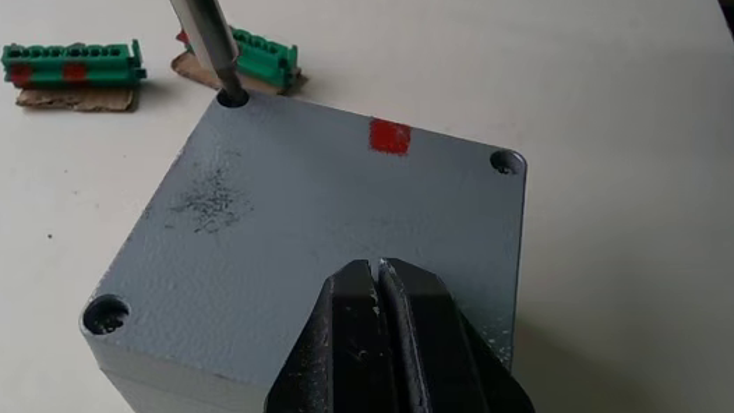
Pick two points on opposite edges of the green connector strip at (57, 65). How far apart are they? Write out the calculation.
True size ≈ 4.7 cm
Edges: (5, 67), (141, 62)
Size in pixels = √((141 - 5)² + (67 - 62)²) = 136 px
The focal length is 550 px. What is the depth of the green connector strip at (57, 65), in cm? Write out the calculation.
Distance = focal length · true size / size in pixels = 550 · 4.7 / 136 = 19.0 cm
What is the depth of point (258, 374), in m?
0.095
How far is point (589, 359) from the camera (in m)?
0.164
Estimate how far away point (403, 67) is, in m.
0.235
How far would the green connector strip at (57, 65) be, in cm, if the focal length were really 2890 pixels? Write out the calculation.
Distance = focal length · true size / size in pixels = 2890 · 4.7 / 136 = 99.9 cm
